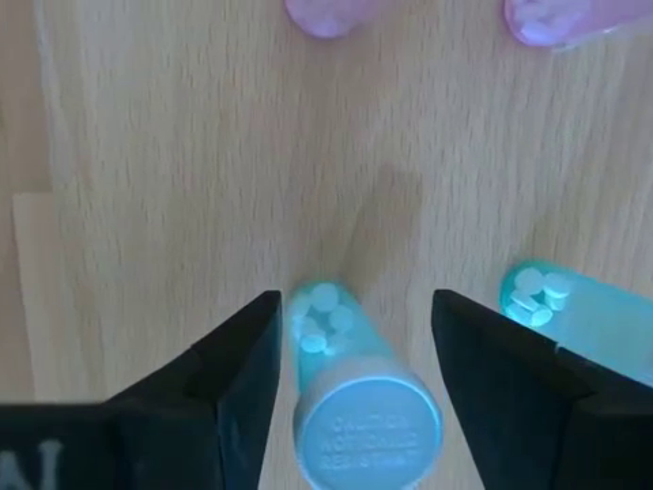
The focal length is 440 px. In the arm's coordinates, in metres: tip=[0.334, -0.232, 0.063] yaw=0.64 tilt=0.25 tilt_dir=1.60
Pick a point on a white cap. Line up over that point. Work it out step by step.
White cap: at (369, 421)
Where the gripper would land: (354, 315)
Offset right in the picture ≈ -0.006 m (measured in the arm's xy plane; from this camera angle, the point appears right of the landing spot)
Offset up in the picture ≈ -0.006 m
Picture right, in the arm's axes = (cos(yaw), sin(yaw)) = (cos(0.64), sin(0.64)) = (0.802, 0.597)
Picture up, in the arm's axes = (-sin(yaw), cos(yaw)) = (-0.597, 0.802)
Move = offset right × picture right + offset up × picture up = -0.006 × (0.802, 0.597) + (-0.006) × (-0.597, 0.802) = (-0.001, -0.008) m
Goal = tip + move = (0.334, -0.232) + (-0.001, -0.008) = (0.333, -0.240) m
Distance to move = √((-0.001)² + (-0.008)²) = 0.008 m
Lined up to begin with (within 0.02 m)? 0.008 < 0.02, so yes
